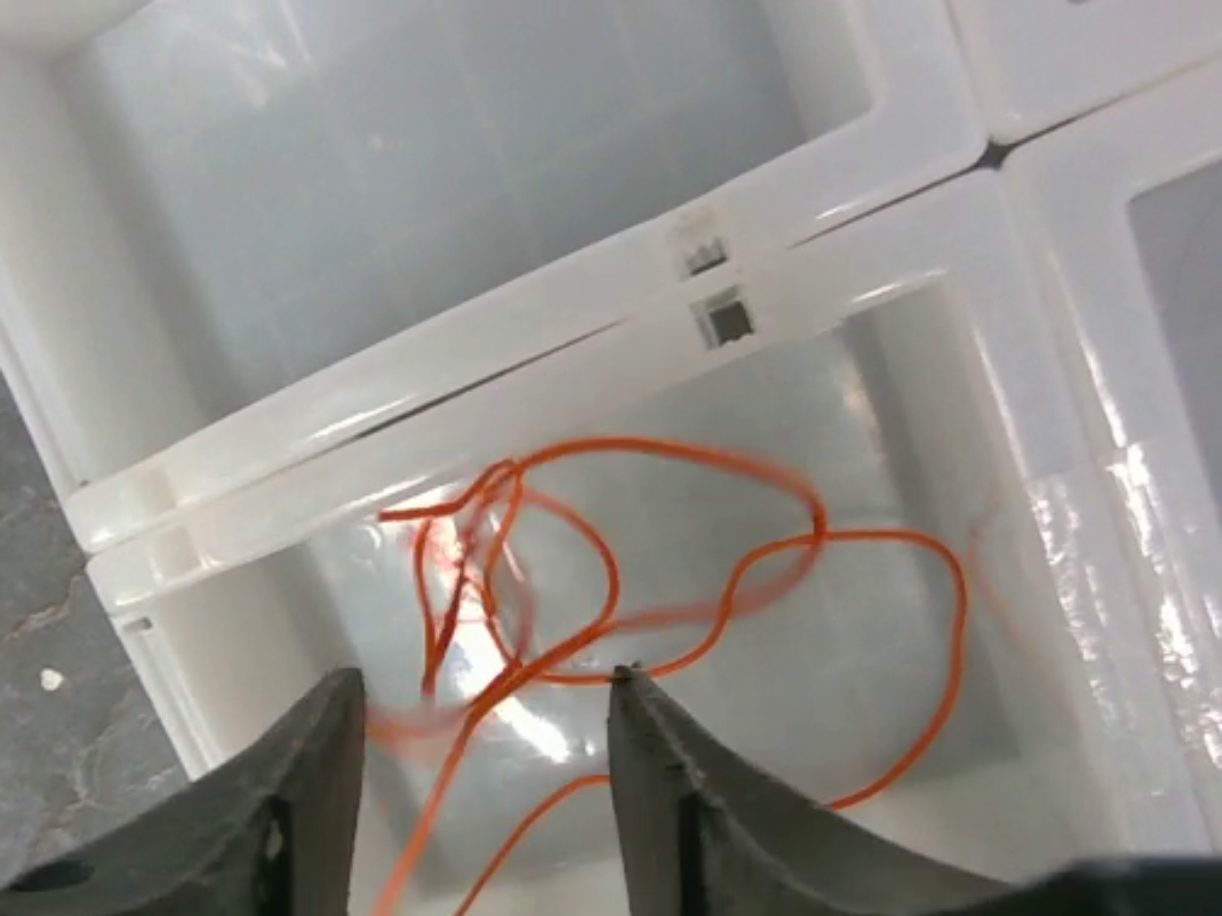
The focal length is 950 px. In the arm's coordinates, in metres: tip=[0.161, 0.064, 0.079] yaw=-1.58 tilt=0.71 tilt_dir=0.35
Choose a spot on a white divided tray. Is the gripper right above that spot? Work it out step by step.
White divided tray: pixel (1174, 227)
Going straight down, the gripper lands at: (571, 597)
Gap right in the picture ≈ 0.109 m
Gap up in the picture ≈ 0.075 m
Picture right, in the arm's axes = (cos(yaw), sin(yaw)) = (cos(-1.58), sin(-1.58)) = (-0.009, -1.000)
Picture up, in the arm's axes = (-sin(yaw), cos(yaw)) = (1.000, -0.009)
Move = gap right * picture right + gap up * picture up = 0.109 * (-0.009, -1.000) + 0.075 * (1.000, -0.009) = (0.074, -0.110) m
New position = tip + move = (0.161, 0.064) + (0.074, -0.110) = (0.235, -0.046) m
Length of the move = sqrt(0.074^2 + (-0.110)^2) = 0.133 m
Lined up (within 0.02 m)? 0.133 >= 0.02, so no
